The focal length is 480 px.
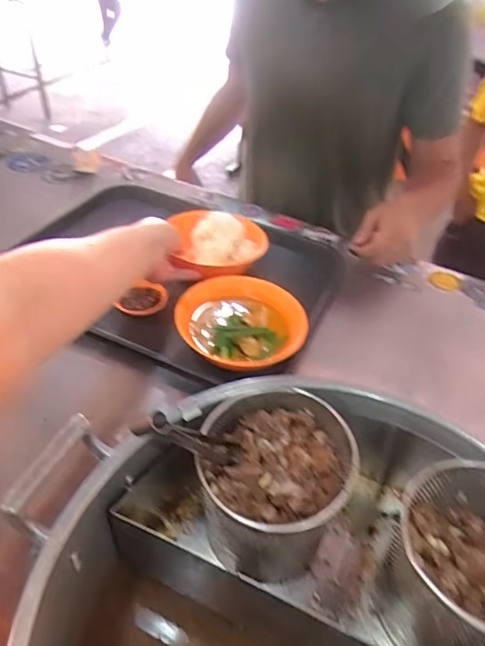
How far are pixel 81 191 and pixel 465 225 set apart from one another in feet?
3.86

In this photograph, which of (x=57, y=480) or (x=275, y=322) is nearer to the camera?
(x=57, y=480)

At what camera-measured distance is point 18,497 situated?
0.38 meters

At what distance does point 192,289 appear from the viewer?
63.4 centimetres

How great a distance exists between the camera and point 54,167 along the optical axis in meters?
1.02

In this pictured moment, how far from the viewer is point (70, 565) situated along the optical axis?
41.1cm

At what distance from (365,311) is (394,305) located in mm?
49

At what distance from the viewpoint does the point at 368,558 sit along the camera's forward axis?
0.52 meters

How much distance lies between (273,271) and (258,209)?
0.19 metres

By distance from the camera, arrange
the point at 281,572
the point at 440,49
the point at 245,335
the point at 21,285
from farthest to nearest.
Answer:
the point at 440,49 → the point at 245,335 → the point at 281,572 → the point at 21,285

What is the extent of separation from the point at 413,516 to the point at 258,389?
19.4cm

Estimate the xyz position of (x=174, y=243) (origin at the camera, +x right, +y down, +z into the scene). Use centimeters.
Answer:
(-8.1, -9.5, 56.7)

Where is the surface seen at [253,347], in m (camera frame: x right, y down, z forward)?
(0.013, 0.030, 0.575)

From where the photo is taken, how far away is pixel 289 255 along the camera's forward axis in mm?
806

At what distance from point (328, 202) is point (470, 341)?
616 millimetres

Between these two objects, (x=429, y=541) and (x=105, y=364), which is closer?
(x=429, y=541)

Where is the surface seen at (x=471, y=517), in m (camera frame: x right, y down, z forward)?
(0.232, 0.197, 0.482)

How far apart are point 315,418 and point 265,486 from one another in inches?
3.70

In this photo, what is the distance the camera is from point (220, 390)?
1.664 ft

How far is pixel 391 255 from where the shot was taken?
70.7 cm

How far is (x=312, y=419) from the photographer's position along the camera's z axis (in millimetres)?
506

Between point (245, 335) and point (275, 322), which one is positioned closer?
point (245, 335)

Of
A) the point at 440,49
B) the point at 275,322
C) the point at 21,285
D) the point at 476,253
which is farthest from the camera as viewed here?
the point at 476,253
